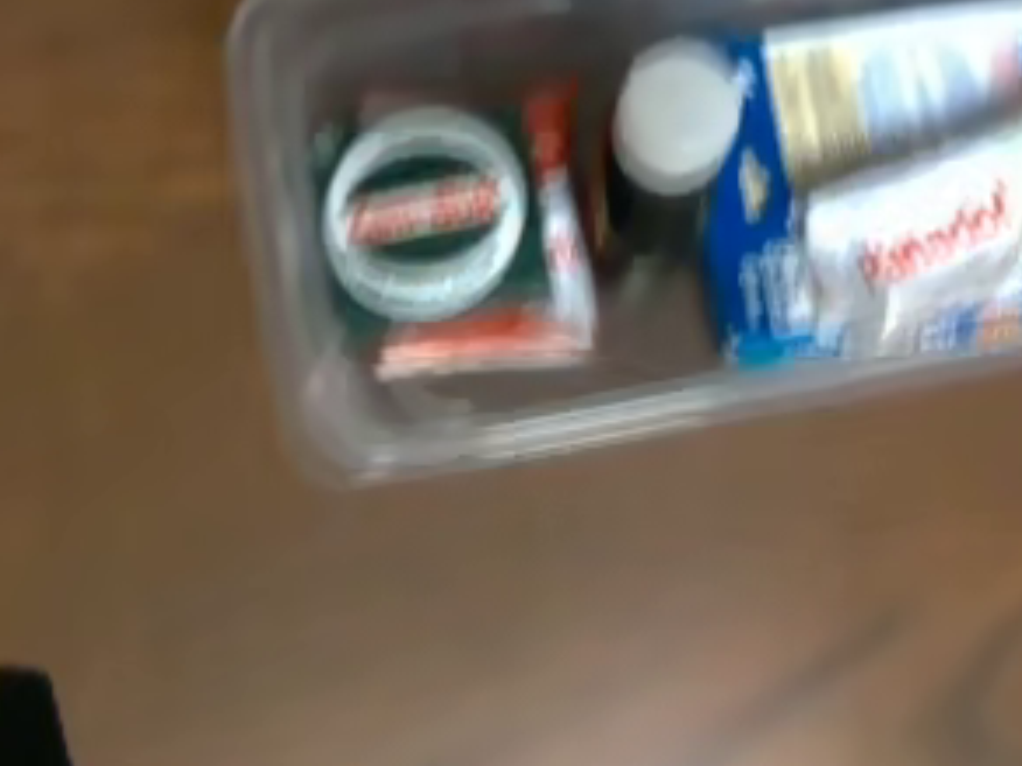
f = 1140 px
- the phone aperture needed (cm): can't see any phone
